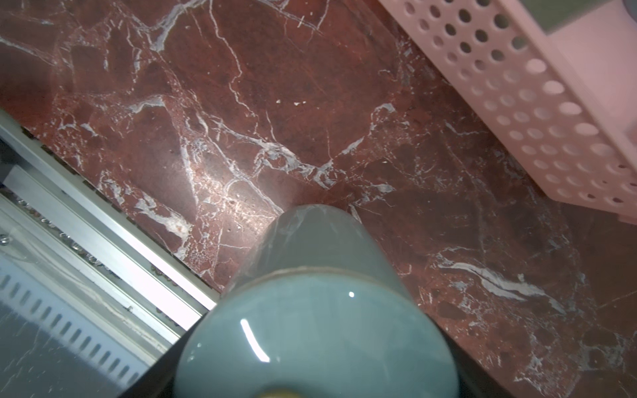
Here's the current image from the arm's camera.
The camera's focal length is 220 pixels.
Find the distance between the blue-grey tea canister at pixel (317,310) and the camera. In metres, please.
The camera is 0.054 meters from the blue-grey tea canister at pixel (317,310).
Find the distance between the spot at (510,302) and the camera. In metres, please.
The camera is 0.210 meters from the spot at (510,302).
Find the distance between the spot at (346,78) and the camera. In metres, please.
The camera is 0.187 meters from the spot at (346,78).
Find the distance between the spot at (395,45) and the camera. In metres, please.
The camera is 0.183 meters from the spot at (395,45).
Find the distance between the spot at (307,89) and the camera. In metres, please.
The camera is 0.188 meters from the spot at (307,89).
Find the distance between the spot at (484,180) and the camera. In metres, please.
The camera is 0.196 meters from the spot at (484,180).
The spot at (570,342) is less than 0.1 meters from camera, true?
No
